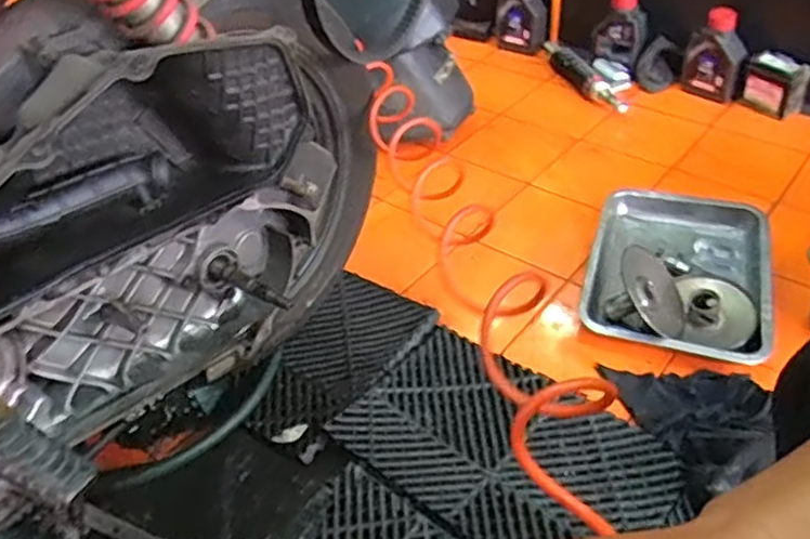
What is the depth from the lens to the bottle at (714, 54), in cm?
151.5
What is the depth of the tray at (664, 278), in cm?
106.6
